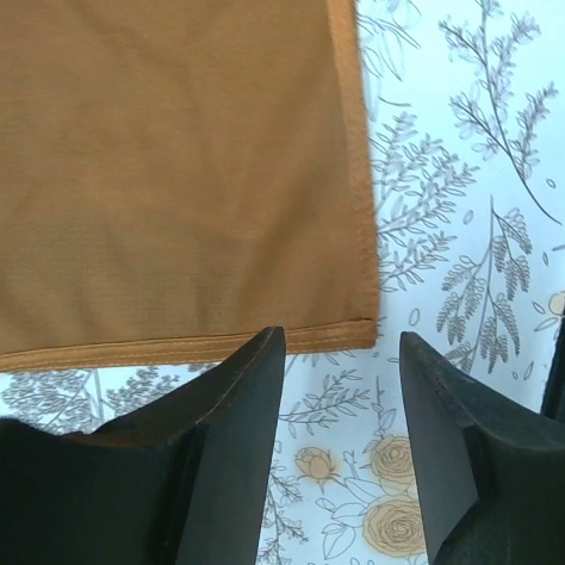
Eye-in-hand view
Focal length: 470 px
Measured left/right from the fingertips, the napkin @ (151, 172) sits 7.6 centimeters left.
Ignoring sideways offset, the napkin @ (151, 172) is ahead of the fingertips along the gripper's pointing direction by 7.1 centimeters.
